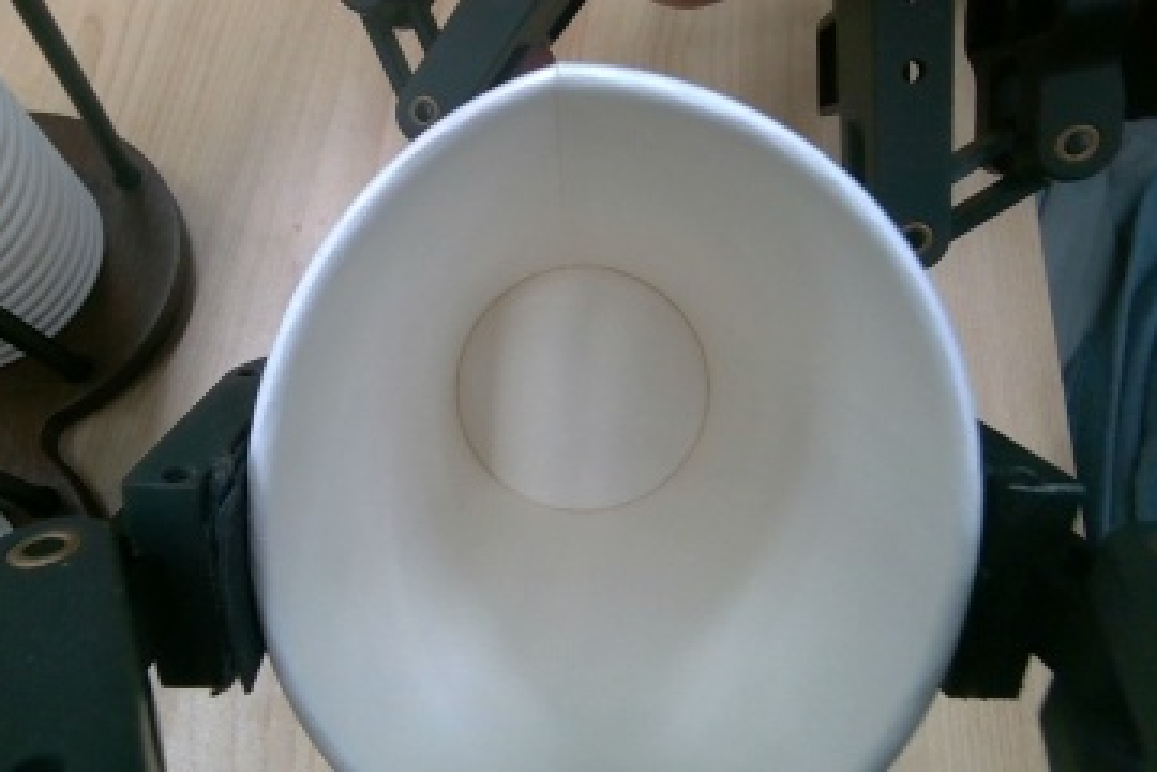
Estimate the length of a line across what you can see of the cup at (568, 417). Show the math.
Physical size ≈ 6.9 cm
Edges: (254, 420), (971, 414)
Apparent size = √((971 − 254)² + (420 − 414)²) = 717 px
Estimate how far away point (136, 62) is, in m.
0.248
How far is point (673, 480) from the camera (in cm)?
12.3
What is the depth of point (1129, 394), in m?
0.231
